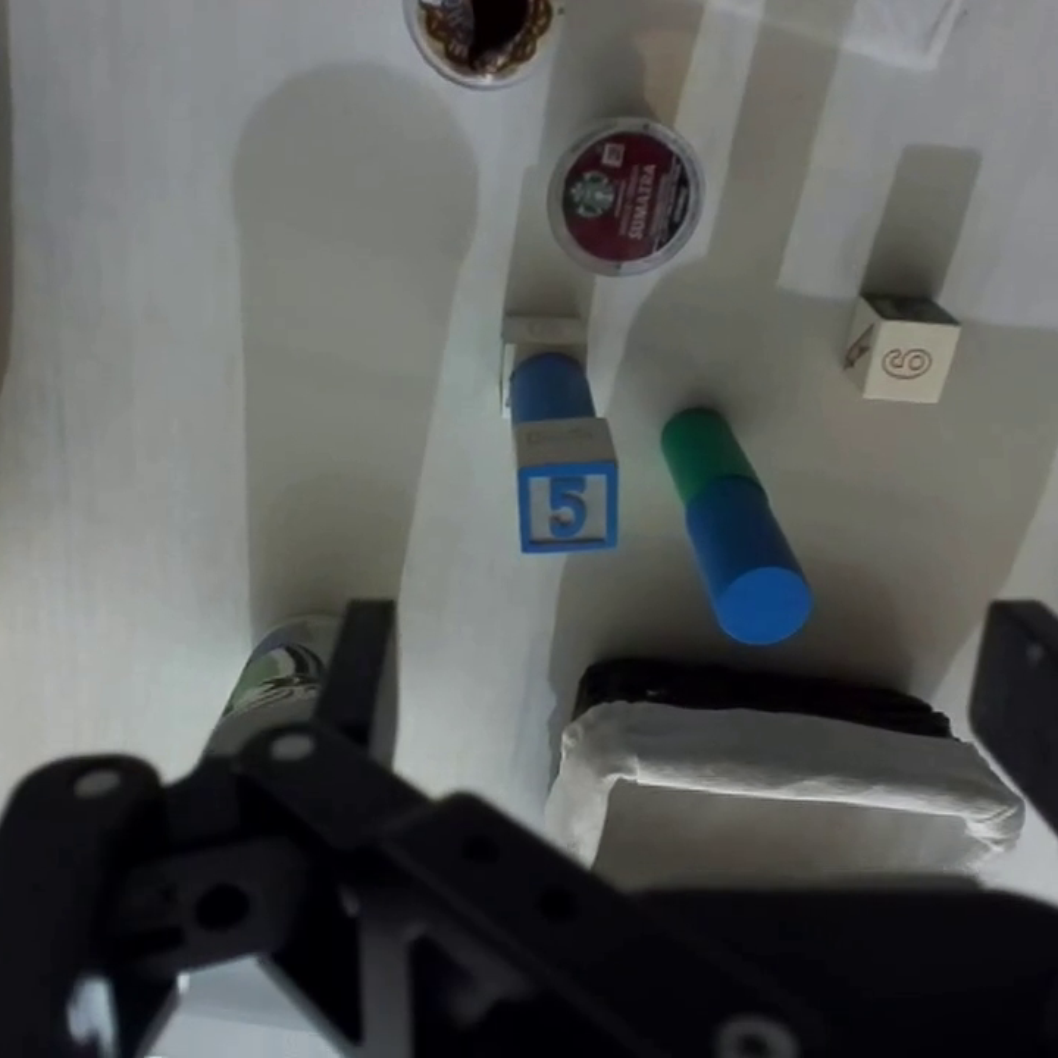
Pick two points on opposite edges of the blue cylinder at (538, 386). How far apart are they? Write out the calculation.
Actual span ≈ 2.6 cm
Endpoints: (509, 390), (586, 382)
Span in the image = √((586 - 509)² + (390 - 382)²) = 77 px
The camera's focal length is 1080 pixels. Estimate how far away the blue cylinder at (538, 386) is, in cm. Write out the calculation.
Distance = focal length × actual span / span in the image = 1080 × 2.6 / 77 = 36.5 cm
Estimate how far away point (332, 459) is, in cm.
43.6
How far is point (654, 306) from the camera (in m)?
0.405
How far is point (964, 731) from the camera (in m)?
0.505
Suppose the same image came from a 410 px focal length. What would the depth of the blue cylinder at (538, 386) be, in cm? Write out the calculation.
Distance = focal length × actual span / span in the image = 410 × 2.6 / 77 = 13.8 cm
